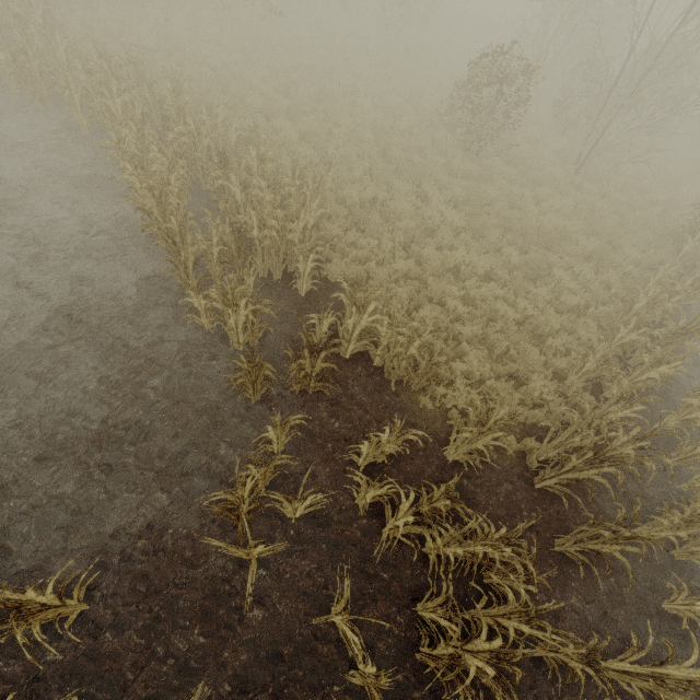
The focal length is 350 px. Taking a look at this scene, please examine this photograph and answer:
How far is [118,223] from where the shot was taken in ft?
26.7

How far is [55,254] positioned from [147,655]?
746 centimetres

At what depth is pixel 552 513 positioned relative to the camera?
603 cm

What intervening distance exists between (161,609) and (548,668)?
522 cm

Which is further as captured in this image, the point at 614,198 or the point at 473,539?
the point at 614,198

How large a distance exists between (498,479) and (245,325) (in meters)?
5.24

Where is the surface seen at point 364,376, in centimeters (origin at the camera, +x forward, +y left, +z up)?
(691, -29, -53)

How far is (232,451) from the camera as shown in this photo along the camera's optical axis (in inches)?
223

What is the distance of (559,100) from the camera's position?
657 inches

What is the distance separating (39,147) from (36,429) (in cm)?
829

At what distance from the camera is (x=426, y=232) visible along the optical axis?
10.1 meters

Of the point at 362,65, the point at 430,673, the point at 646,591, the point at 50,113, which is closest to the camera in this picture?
the point at 430,673

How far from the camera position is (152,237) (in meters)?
8.05

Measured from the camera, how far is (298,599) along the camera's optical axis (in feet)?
15.5

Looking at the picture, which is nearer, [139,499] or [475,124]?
[139,499]

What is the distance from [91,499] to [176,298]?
3903 mm

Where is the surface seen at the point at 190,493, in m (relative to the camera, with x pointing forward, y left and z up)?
(5.21, 2.37, -2.14)

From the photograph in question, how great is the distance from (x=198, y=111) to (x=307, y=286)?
820cm

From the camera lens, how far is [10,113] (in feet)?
32.1

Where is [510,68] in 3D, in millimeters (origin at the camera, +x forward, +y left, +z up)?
(11500, -5265, 9254)

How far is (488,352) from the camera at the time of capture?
7.86 m

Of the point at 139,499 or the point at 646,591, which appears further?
the point at 646,591

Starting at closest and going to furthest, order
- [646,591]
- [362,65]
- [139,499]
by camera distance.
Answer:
[139,499], [646,591], [362,65]
